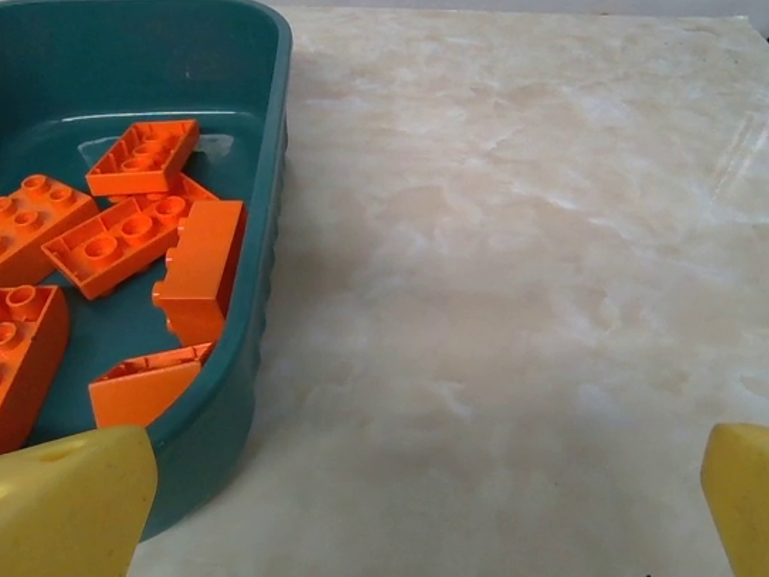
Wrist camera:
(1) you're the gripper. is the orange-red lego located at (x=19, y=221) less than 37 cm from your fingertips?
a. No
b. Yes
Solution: b.
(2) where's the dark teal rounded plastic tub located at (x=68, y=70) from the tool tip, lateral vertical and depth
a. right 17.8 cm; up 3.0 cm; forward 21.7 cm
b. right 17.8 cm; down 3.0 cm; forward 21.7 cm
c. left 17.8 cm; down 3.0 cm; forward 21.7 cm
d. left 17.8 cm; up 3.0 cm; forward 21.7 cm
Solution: d.
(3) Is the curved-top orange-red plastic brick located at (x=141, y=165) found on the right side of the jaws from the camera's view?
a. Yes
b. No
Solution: b.
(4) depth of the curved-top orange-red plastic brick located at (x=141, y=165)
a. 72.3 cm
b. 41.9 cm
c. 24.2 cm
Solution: c.
